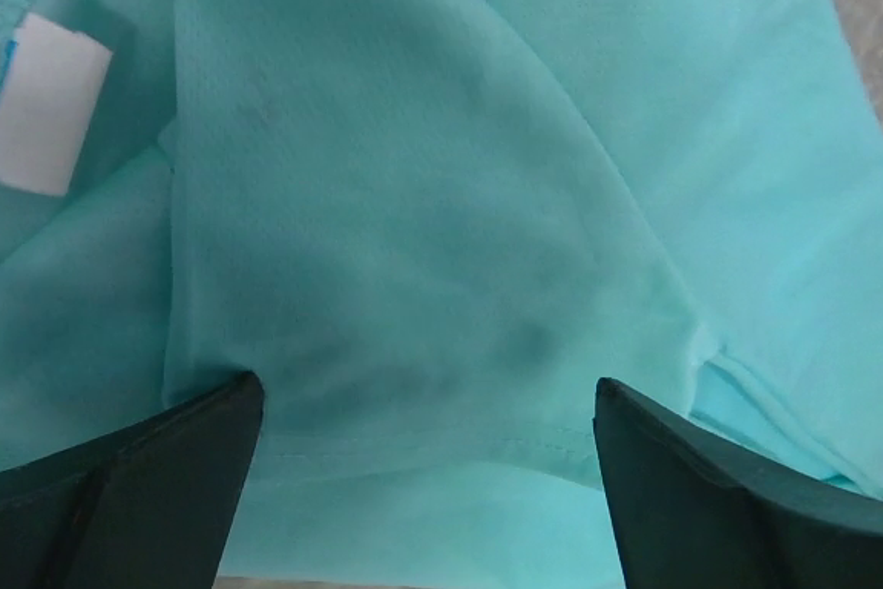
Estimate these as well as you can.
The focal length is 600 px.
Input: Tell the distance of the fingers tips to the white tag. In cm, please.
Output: 9.4 cm
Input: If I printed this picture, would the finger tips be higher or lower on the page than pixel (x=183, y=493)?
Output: Higher
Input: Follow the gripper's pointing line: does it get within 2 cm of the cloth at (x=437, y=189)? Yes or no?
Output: No
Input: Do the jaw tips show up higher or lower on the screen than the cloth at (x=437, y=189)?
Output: Lower
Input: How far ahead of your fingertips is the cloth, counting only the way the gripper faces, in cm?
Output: 3.5 cm
